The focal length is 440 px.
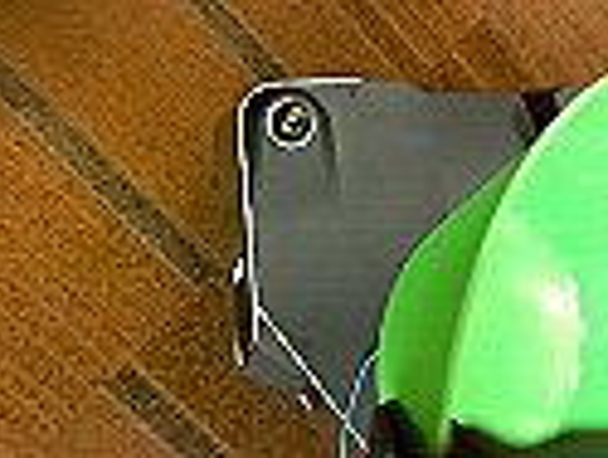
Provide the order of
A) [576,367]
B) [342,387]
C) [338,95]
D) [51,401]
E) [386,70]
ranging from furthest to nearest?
[386,70] > [51,401] > [338,95] > [342,387] > [576,367]

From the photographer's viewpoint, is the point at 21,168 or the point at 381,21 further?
the point at 381,21

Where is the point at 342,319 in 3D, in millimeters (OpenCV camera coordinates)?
(40, 92, 449)

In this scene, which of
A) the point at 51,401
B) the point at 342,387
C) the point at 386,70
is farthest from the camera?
the point at 386,70

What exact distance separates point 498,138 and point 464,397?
1.563 ft

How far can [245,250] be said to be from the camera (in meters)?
0.456

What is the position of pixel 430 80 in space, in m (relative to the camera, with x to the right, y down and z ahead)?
(0.249, -0.292, 0.857)

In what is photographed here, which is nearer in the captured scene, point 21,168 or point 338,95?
point 338,95

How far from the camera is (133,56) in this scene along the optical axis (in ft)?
2.415

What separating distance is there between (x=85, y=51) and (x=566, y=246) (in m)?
0.768

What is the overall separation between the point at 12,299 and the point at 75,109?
0.994 ft

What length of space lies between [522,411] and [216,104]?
0.691 meters

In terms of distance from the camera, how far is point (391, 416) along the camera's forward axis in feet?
0.501

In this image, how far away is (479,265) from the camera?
0.134 m

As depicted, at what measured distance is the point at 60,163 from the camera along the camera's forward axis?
0.701 metres

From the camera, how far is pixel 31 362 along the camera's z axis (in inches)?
26.41

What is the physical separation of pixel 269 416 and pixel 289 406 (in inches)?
1.38

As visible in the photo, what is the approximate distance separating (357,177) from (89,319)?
1.549 feet

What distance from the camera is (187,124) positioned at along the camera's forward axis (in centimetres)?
74.3

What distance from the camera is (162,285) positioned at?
2.338 ft

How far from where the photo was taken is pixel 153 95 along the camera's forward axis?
2.418 ft

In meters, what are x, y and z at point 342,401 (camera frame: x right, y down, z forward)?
(0.038, 0.167, 0.425)

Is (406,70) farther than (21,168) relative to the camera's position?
Yes
